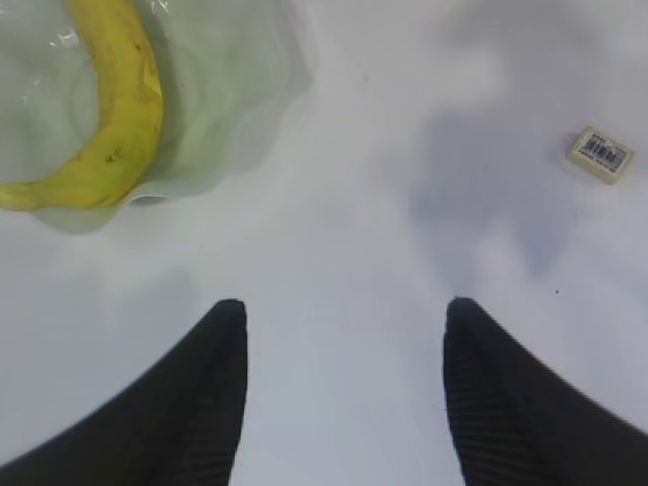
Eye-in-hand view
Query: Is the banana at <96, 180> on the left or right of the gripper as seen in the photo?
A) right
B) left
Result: B) left
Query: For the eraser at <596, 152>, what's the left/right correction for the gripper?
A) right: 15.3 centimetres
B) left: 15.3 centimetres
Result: A) right: 15.3 centimetres
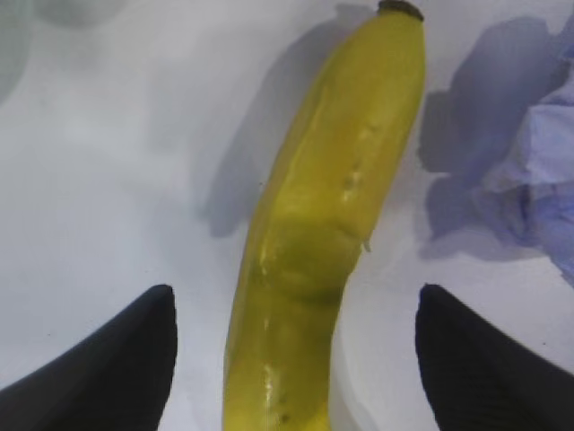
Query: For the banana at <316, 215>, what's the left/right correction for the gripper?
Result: right: 0.6 centimetres
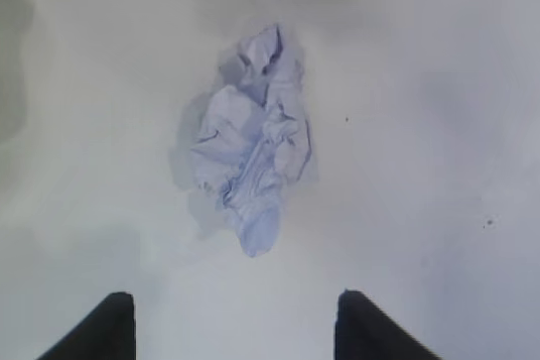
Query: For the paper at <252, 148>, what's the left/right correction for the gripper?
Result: right: 1.0 centimetres
